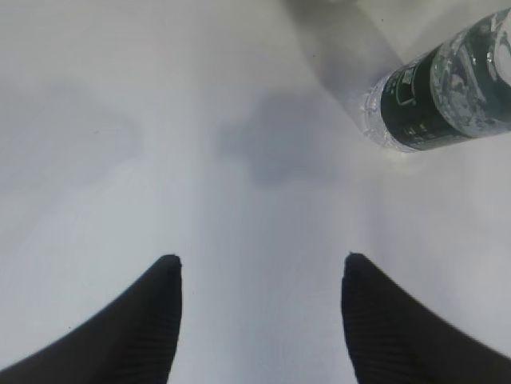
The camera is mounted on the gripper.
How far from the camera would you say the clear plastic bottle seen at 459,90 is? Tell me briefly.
Roughly 18.5 cm.
